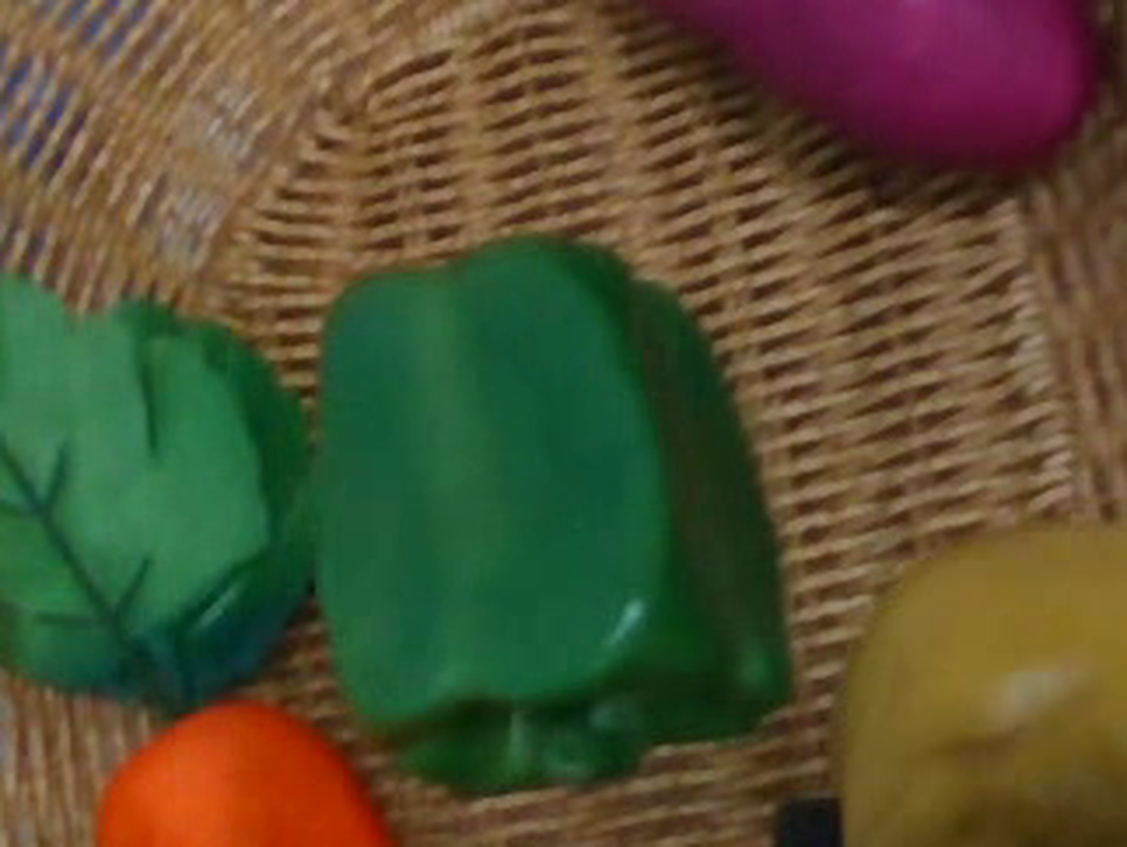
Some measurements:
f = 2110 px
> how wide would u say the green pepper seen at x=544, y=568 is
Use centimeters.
7.2
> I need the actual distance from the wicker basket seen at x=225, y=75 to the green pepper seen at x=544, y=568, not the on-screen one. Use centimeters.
16.4
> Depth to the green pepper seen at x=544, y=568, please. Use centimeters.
30.0
